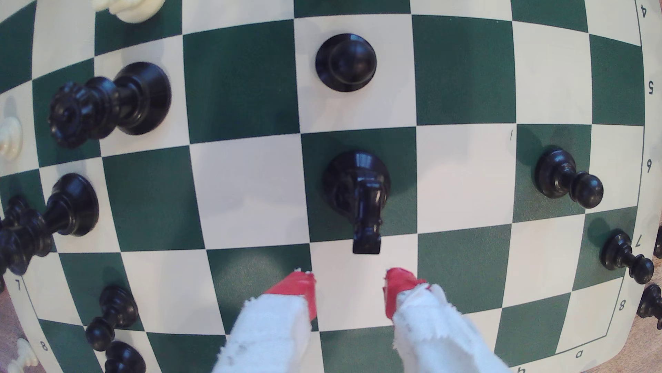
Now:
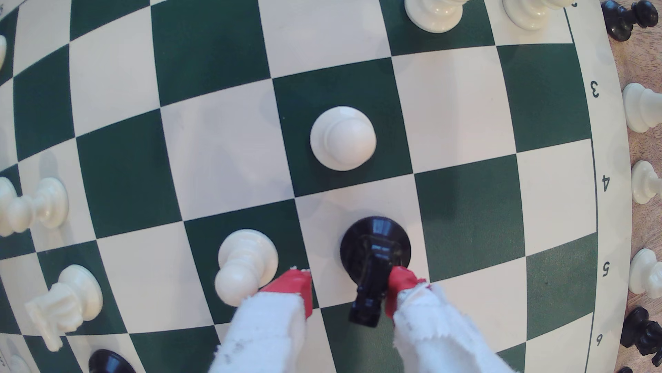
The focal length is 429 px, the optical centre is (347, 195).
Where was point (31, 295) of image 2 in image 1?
[69, 20]
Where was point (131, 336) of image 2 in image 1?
[184, 40]
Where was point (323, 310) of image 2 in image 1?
[412, 19]
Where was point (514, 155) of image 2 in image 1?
out of view
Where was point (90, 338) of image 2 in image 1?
[127, 54]
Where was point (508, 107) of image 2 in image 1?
out of view
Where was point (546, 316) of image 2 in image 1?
[607, 105]
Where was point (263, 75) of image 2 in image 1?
out of view
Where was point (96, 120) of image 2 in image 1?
out of view
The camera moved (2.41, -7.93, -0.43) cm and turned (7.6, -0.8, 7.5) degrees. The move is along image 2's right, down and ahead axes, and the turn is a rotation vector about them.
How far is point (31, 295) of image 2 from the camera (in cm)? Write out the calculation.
Match in image 1: (69, 20)
Lens distortion: too large to triangulate
Depth by eye ≈ 12.4 cm
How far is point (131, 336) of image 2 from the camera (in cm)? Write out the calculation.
Match in image 1: (184, 40)
Lens distortion: too large to triangulate
Depth by eye ≈ 13.1 cm
